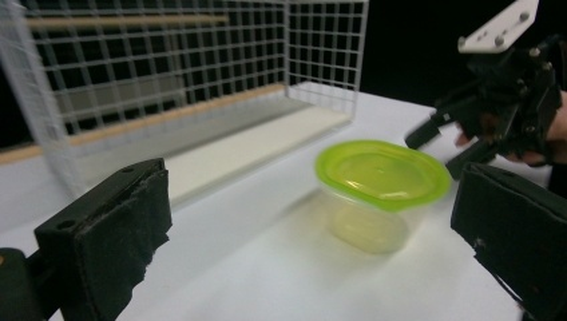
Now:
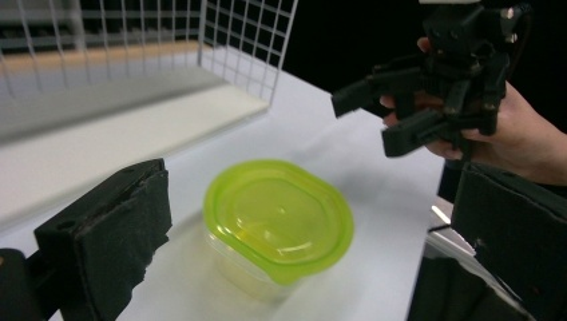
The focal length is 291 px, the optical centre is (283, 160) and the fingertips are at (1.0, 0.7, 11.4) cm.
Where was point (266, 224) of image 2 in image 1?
[368, 179]
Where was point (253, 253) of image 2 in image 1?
[362, 194]
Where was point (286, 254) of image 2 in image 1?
[390, 196]
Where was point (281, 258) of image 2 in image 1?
[385, 197]
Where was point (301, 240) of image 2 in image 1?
[400, 188]
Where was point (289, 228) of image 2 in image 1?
[388, 181]
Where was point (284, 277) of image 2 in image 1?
[391, 207]
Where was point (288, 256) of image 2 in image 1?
[391, 197]
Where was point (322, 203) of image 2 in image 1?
[416, 165]
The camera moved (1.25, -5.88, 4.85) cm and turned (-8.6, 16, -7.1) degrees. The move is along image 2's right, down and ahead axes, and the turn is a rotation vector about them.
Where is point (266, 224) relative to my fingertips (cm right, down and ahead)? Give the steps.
In image 1: (368, 179)
Lens distortion: small
Corrected for the turn = (368, 179) rotated by (8.6, -16, 7.1) degrees = (284, 140)
Parallax in y = 140 - 224 = -84 px
Pixels from centre = 140 - 160 = -20 px
Depth = (focal length × move down - pixels from centre × move ahead) / parallax = (291 × (-5.88) - (-20) × 4.85) / (-84) = (-1711.08 - (-97)) / (-84) = -1614.08 / (-84) = 19.2 cm
Right of the camera = (x - centre x) × depth / focal length = (266 - 283) × 19.2 / 291 = -1.1 cm
Down from the camera = (y - centre y) × depth / focal length = (224 - 160) × 19.2 / 291 = 4.2 cm
From the fingertips = (right, down, depth) - fingertips = (-1.1, 4.2, 19.2) - (1.0, 0.7, 11.4) = (-2.1, 3.5, 7.8) cm
If I closed now, would that point be between the fingertips? no
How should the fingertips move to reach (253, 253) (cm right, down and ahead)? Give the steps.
In image 1: (362, 194)
Lens distortion: small
Corrected for the turn = (362, 194) rotated by (8.6, -16, 7.1) degrees = (277, 154)
Parallax in y = 154 - 253 = -99 px
Pixels from centre = 154 - 160 = -6 px
Depth = (focal length × move down - pixels from centre × move ahead) / parallax = (291 × (-5.88) - (-6) × 4.85) / (-99) = (-1711.08 - (-29.1)) / (-99) = -1681.98 / (-99) = 17.0 cm
Right of the camera = (x - centre x) × depth / focal length = (253 - 283) × 17.0 / 291 = -1.8 cm
Down from the camera = (y - centre y) × depth / focal length = (253 - 160) × 17.0 / 291 = 5.4 cm
From the fingertips = (right, down, depth) - fingertips = (-1.8, 5.4, 17.0) - (1.0, 0.7, 11.4) = (-2.8, 4.7, 5.6) cm
If I closed now, would that point be between the fingertips? no
